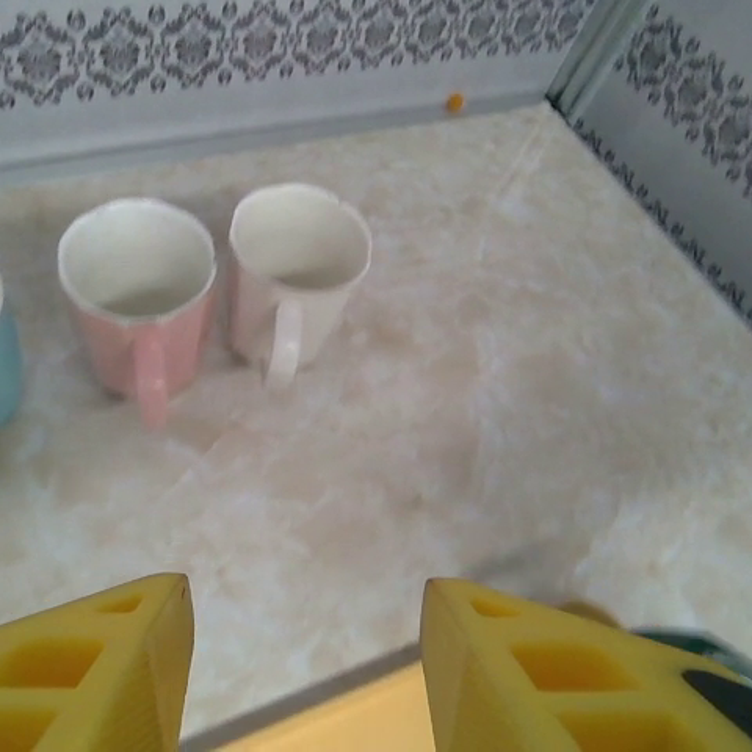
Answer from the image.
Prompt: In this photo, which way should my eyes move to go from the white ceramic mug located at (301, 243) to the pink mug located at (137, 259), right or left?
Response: Left.

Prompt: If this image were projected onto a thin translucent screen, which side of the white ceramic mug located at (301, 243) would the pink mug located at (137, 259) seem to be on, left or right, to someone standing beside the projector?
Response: Left.

